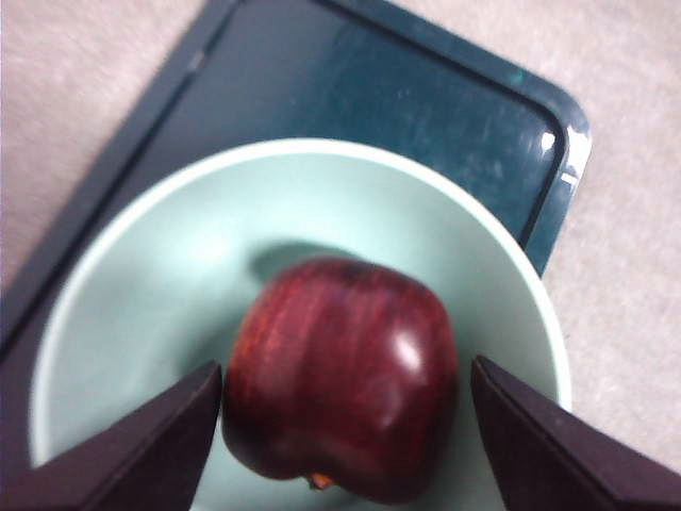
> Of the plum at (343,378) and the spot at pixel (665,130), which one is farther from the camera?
The spot at pixel (665,130).
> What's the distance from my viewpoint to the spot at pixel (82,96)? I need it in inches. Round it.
7 inches.
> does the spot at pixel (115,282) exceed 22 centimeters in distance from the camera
Nope.
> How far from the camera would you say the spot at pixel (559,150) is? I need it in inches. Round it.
8 inches.
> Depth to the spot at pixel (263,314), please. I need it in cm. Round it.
11 centimeters.
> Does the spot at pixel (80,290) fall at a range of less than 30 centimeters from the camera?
Yep.
